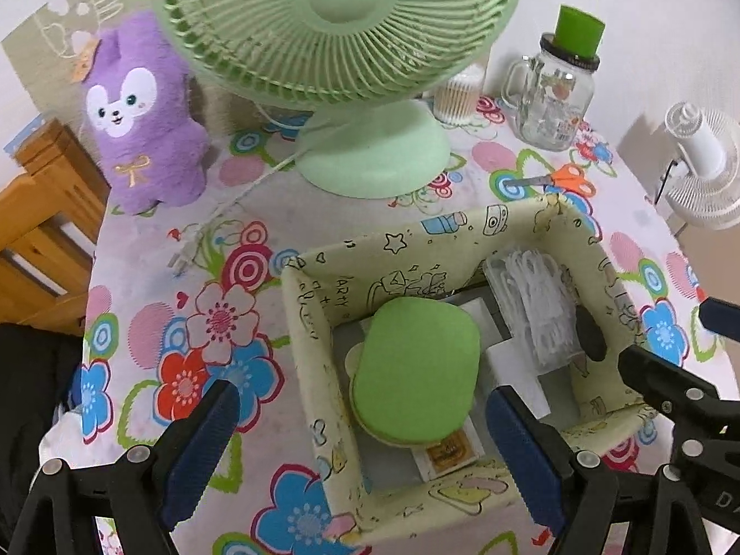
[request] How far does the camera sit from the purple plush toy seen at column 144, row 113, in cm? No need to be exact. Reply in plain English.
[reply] From where the picture was taken, the purple plush toy seen at column 144, row 113 is about 24 centimetres away.
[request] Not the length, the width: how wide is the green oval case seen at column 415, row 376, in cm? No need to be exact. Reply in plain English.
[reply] The estimated width of the green oval case seen at column 415, row 376 is 7 centimetres.
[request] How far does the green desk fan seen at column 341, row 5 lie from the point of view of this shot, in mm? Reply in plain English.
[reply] Measured from the camera, the green desk fan seen at column 341, row 5 is 122 millimetres away.
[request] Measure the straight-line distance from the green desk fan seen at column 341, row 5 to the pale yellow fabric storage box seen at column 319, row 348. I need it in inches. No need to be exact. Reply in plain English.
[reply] The estimated distance from the pale yellow fabric storage box seen at column 319, row 348 to the green desk fan seen at column 341, row 5 is 7 inches.
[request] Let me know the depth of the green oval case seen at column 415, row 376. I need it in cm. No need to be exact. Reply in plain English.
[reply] In camera coordinates, the green oval case seen at column 415, row 376 has a depth of 20 centimetres.
